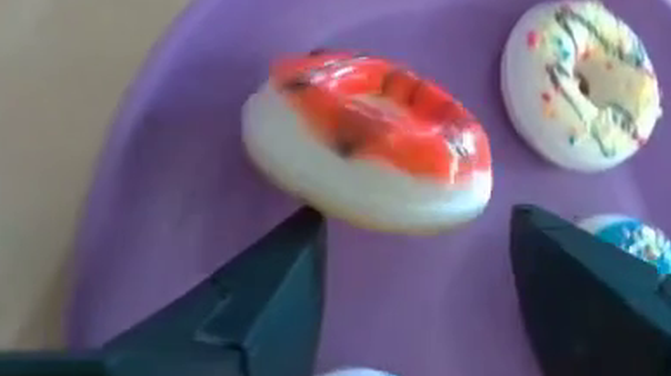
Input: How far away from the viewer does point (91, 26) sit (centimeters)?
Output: roughly 11.9 cm
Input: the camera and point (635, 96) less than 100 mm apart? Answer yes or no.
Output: no
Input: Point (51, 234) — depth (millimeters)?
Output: roughly 113 mm
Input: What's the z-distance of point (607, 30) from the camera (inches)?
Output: roughly 5.9 in
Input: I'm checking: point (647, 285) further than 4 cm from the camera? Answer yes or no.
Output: yes
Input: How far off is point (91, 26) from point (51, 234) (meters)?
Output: roughly 0.043 m
